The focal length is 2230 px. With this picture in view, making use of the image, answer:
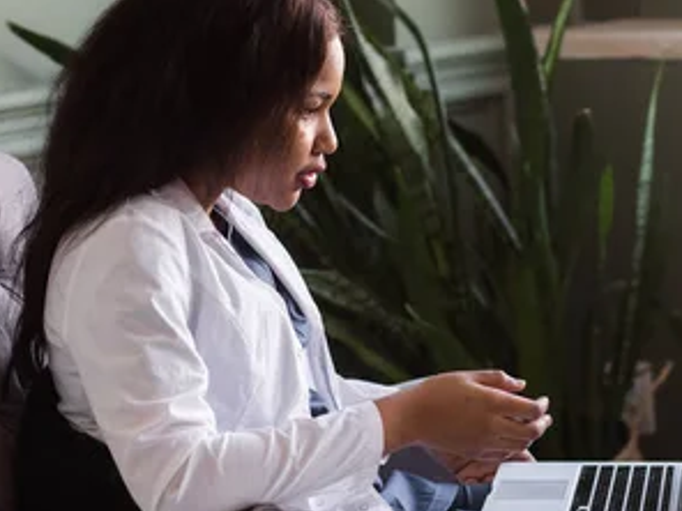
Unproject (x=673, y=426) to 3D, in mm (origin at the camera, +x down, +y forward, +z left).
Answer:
(291, 3753, -562)

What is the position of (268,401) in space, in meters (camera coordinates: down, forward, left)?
(0.14, 2.12, 0.07)

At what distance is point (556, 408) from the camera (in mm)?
3299

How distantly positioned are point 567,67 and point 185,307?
69.4 inches

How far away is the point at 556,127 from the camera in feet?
12.2

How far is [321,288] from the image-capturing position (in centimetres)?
307

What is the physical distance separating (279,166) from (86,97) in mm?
191

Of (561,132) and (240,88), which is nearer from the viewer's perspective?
(240,88)

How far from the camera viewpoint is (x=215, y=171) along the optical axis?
212 centimetres

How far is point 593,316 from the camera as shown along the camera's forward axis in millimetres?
3462

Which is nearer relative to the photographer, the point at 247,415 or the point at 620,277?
the point at 247,415

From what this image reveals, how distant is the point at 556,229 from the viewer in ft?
11.1

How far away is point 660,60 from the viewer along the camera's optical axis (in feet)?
11.7

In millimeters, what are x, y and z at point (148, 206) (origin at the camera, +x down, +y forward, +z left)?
(-45, 2051, 175)

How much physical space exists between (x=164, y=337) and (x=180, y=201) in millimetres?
172

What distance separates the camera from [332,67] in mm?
2116

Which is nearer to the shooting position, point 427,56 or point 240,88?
point 240,88

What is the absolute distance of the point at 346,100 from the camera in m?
3.17

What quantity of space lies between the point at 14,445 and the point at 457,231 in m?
1.20

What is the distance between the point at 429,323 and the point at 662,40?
71cm

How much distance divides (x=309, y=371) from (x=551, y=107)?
59.8 inches
